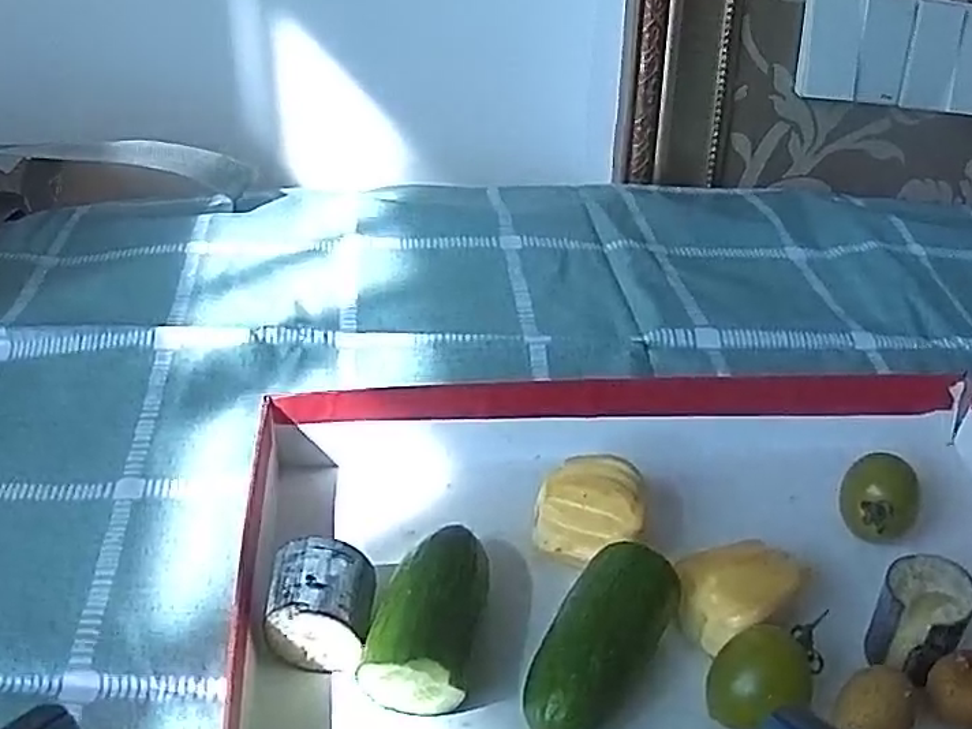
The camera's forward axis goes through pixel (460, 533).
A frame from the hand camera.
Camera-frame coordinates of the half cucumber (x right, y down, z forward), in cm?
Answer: (0.3, 4.7, 30.8)
